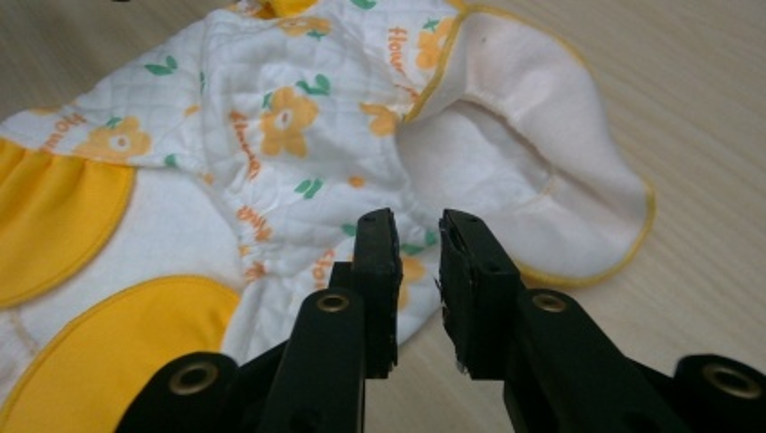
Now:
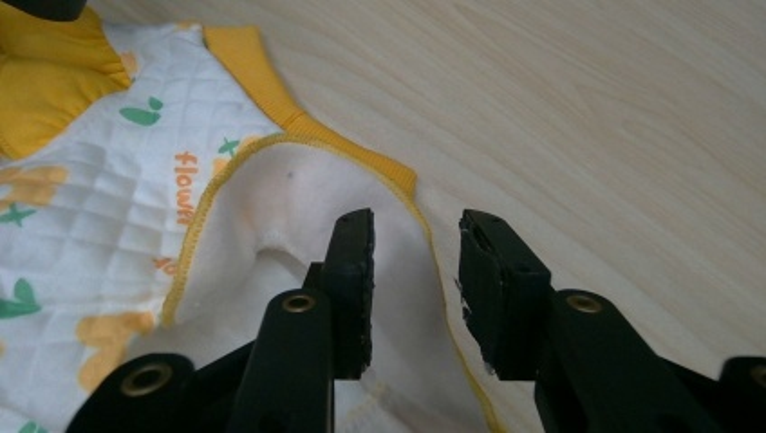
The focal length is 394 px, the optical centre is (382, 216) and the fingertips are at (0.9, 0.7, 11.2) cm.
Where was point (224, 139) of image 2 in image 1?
[428, 19]
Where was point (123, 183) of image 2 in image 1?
[357, 41]
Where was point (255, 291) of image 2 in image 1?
[442, 130]
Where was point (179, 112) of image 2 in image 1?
[390, 2]
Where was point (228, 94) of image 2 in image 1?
out of view
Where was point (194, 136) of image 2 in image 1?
[403, 16]
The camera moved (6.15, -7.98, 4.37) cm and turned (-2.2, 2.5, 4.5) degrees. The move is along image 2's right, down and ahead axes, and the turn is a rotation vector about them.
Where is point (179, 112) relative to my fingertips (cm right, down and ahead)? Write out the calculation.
Match in image 1: (390, 2)
Lens distortion: small
With the camera's turn undone = (390, 2) rotated by (2.2, -2.5, -4.5) degrees = (355, -18)
Shift in x = 355 - 179 = 176 px
Pixels from centre = 355 - 382 = -27 px
Depth = (focal length × move right - pixels from centre × move ahead) / shift = (394 × 6.15 - (-27) × 4.37) / 176 = (2423.1 - (-117.99)) / 176 = 2541.09 / 176 = 14.4 cm
Right of the camera = (x - centre x) × depth / focal length = (179 - 382) × 14.4 / 394 = -7.4 cm
Down from the camera = (y - centre y) × depth / focal length = (112 - 216) × 14.4 / 394 = -3.8 cm
From the fingertips = (right, down, depth) - fingertips = (-7.4, -3.8, 14.4) - (0.9, 0.7, 11.2) = (-8.3, -4.5, 3.2) cm
If I closed now, would that point be between the fingertips? no
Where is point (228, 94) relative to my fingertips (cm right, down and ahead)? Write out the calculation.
Match in image 1: out of view, so can't triangulate
Depth ≈ 15.7 cm
Right of the camera = (x - centre x) × depth / focal length = (228 - 382) × 15.7 / 394 = -6.1 cm
Down from the camera = (y - centre y) × depth / focal length = (94 - 216) × 15.7 / 394 = -4.9 cm
From the fingertips = (right, down, depth) - fingertips = (-6.1, -4.9, 15.7) - (0.9, 0.7, 11.2) = (-7.0, -5.6, 4.5) cm
If I closed now, would that point be between the fingertips? no
